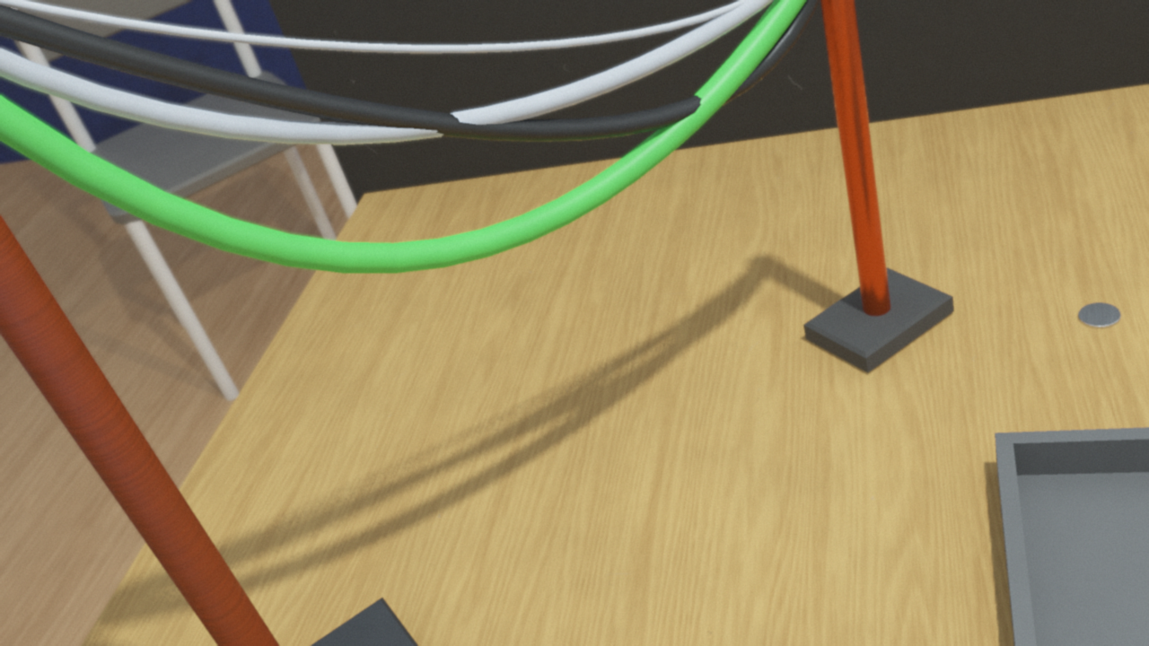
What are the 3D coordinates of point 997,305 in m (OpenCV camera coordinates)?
(0.248, -0.010, 0.657)

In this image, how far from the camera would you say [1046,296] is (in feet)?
2.141

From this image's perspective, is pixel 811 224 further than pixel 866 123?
Yes

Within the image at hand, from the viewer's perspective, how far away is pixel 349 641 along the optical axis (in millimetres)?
559

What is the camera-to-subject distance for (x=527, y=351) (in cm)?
74.3

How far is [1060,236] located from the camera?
0.694 meters

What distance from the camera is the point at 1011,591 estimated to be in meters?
0.472

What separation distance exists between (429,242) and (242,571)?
10.83 inches

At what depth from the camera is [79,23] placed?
2.231m

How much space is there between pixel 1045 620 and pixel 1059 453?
0.292 feet

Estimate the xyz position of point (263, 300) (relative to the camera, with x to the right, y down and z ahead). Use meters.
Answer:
(-0.718, -0.053, 2.592)

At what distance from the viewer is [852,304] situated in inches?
26.33

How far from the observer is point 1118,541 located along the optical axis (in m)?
0.503

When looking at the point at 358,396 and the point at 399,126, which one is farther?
the point at 358,396

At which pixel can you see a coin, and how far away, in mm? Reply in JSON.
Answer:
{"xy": [1099, 315], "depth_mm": 625}

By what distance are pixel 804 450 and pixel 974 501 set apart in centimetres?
9.3

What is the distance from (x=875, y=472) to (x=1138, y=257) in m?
0.226

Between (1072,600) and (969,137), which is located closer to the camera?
(1072,600)
